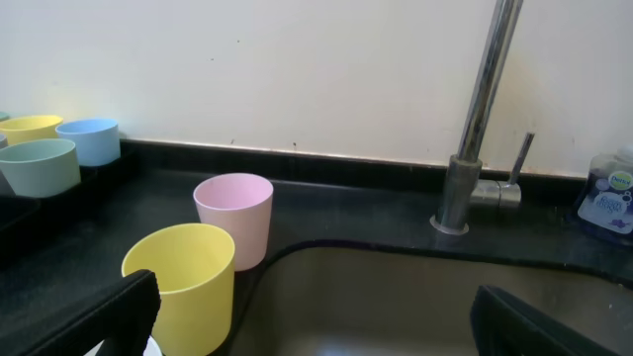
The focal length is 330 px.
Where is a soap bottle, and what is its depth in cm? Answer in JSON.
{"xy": [603, 207], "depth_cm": 38.2}
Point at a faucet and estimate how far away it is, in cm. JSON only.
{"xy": [469, 191], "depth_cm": 37.1}
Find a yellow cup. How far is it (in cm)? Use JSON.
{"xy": [185, 252], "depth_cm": 26.0}
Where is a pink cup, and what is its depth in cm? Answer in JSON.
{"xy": [231, 196], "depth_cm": 34.3}
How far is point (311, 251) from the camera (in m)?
0.36
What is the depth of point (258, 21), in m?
0.44
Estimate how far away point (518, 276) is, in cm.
35.6
